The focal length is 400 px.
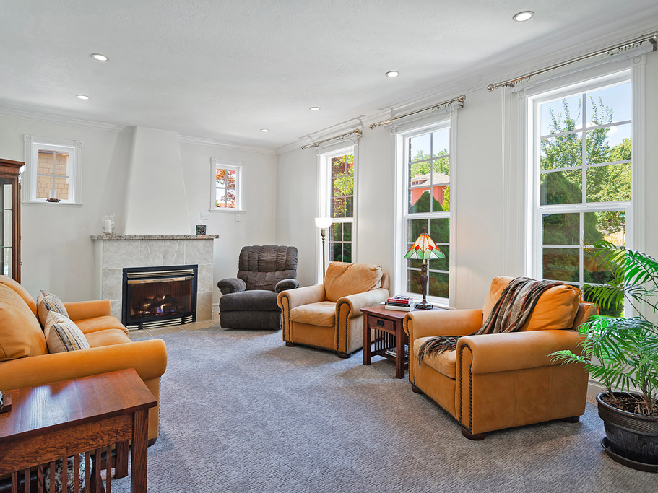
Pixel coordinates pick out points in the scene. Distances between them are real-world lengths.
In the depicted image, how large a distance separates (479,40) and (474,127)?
839 millimetres

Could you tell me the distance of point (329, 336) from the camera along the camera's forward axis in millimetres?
3911

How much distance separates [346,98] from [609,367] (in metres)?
3.36

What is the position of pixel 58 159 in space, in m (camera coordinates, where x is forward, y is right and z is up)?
(5.04, -3.49, 1.12)

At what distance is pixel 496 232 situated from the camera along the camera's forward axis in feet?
11.6

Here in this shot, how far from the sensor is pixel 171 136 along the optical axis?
5585 millimetres

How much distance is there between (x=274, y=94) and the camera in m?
4.15

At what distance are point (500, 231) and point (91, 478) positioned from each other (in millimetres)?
3314

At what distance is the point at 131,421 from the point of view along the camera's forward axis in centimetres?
150

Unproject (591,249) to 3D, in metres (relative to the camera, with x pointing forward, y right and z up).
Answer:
(3.07, 2.00, -0.02)

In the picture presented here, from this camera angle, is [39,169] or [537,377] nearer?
[537,377]

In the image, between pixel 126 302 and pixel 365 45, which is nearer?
pixel 365 45

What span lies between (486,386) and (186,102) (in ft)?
13.3

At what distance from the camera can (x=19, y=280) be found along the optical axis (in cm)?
370

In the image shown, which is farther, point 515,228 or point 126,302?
point 126,302

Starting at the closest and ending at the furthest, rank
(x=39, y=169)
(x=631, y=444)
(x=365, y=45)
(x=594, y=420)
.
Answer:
(x=631, y=444), (x=594, y=420), (x=365, y=45), (x=39, y=169)

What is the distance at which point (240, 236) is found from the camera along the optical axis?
6440mm

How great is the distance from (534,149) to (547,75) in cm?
57

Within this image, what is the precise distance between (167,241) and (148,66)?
8.43 ft

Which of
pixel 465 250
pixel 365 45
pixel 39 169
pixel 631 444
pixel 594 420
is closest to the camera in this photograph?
pixel 631 444

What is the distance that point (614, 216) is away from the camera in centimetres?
296

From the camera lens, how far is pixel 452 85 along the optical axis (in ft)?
12.7

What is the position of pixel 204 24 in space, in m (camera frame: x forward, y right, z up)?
(2.76, -0.87, 1.56)
